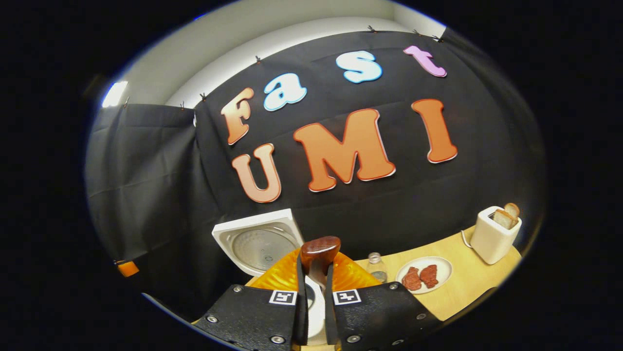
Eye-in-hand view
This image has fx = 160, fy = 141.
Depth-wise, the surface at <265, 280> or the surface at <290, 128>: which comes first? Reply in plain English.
Going with the surface at <265, 280>.
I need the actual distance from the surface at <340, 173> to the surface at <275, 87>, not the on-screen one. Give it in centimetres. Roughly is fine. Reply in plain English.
My estimate is 54 centimeters.
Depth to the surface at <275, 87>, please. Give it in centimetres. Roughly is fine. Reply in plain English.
Roughly 60 centimeters.
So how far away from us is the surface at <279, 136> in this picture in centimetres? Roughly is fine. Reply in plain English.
I'd estimate 63 centimeters.
